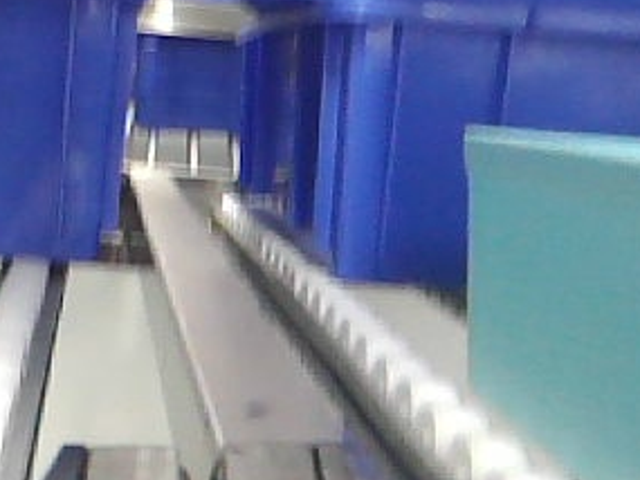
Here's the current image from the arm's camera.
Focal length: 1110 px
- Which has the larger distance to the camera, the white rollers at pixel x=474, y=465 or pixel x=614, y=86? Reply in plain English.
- Between the white rollers at pixel x=474, y=465 and pixel x=614, y=86, the more distant from the lens is pixel x=614, y=86.
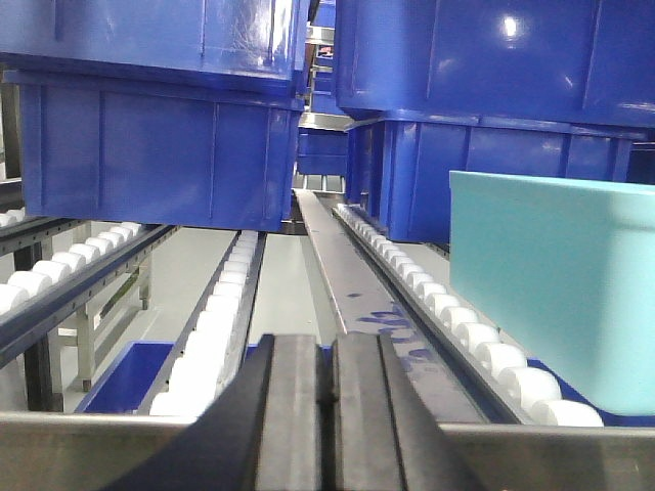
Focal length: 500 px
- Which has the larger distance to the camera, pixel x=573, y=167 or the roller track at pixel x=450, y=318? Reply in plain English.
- Between pixel x=573, y=167 and the roller track at pixel x=450, y=318, the more distant from the lens is pixel x=573, y=167.
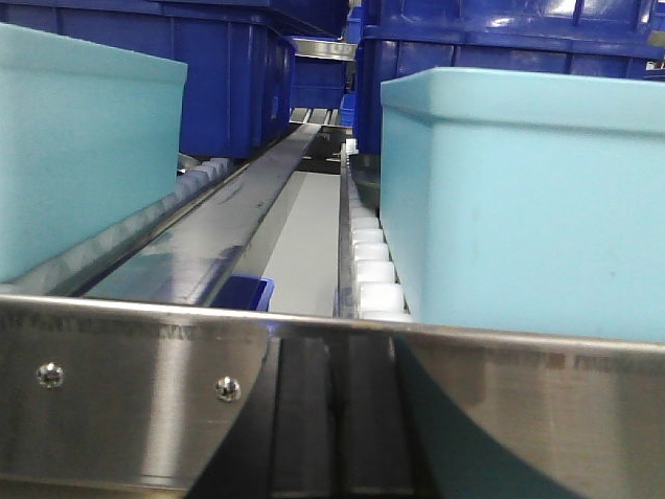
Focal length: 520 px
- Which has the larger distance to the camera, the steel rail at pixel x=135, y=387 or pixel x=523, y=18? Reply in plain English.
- Between the steel rail at pixel x=135, y=387 and pixel x=523, y=18, the more distant from the lens is pixel x=523, y=18.
